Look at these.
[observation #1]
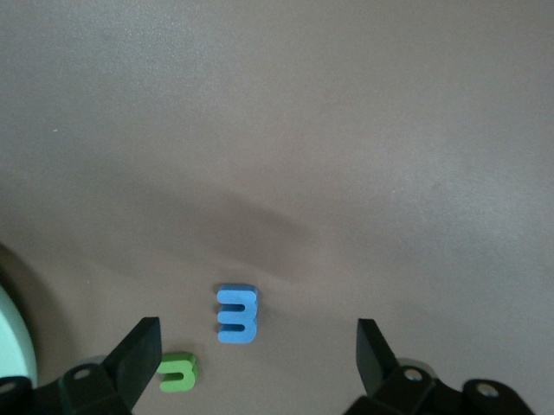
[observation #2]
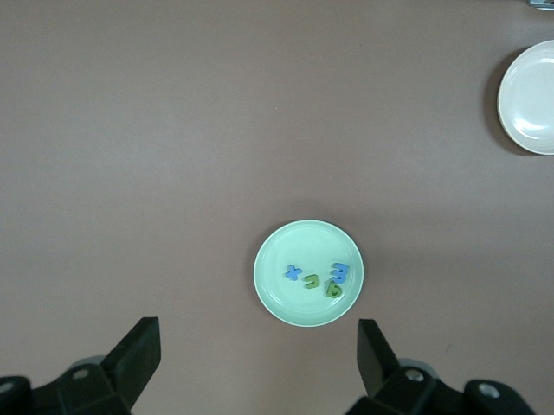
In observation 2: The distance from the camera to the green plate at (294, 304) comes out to 637 mm.
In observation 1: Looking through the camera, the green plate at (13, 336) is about 183 mm away.
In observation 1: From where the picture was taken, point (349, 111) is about 184 mm away.
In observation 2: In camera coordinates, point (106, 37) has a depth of 585 mm.
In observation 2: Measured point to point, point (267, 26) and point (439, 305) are 613 mm apart.
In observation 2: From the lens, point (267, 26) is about 590 mm away.
